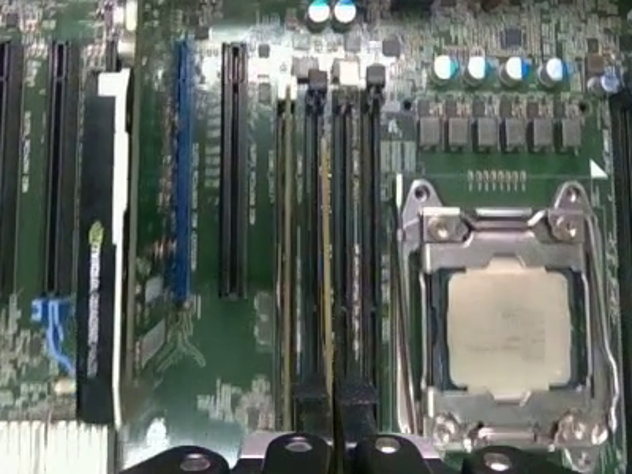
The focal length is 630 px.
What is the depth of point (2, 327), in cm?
21.7
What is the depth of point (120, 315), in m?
0.15
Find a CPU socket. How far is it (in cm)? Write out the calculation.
Position in the image: (506, 361)
Edges: (393, 324), (608, 326)
Apparent span = sqrt((608 - 393)**2 + (326 - 324)**2) = 215 px
Actual span ~ 7.6 cm
Depth = focal length * actual span / apparent span = 630 * 7.6 / 215 = 22.3 cm
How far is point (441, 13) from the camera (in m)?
0.23
